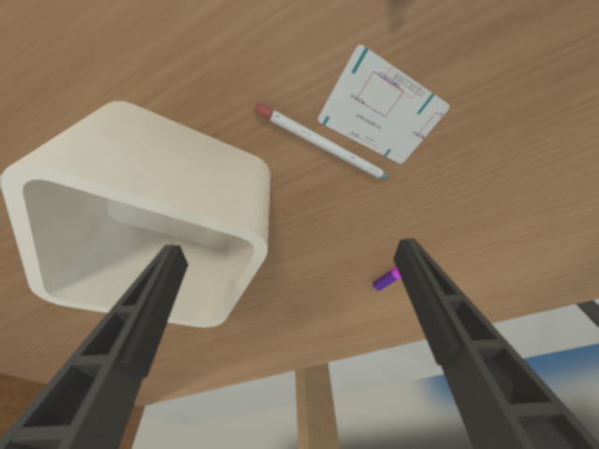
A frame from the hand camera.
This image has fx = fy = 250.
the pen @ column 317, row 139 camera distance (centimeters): 19.4
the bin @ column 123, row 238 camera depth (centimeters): 23.1
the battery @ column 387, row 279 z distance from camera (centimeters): 32.0
